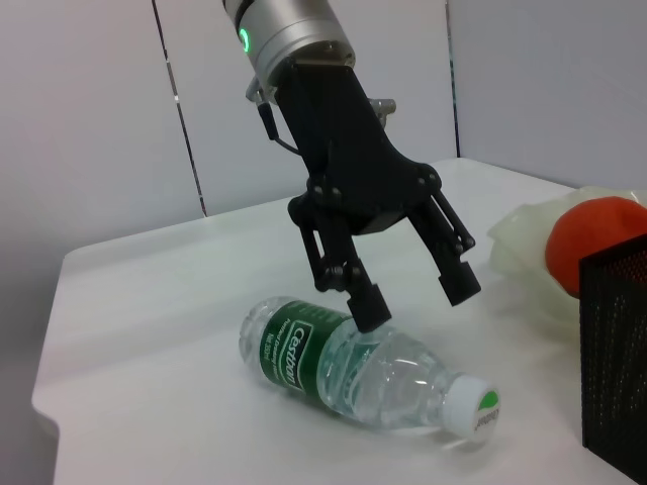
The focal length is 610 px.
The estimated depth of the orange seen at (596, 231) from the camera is forty-four centimetres.
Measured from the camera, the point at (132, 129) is eighty-one centimetres away.
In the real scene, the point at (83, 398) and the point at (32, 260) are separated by forty-four centimetres, point to point.
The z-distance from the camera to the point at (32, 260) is eighty-three centimetres.
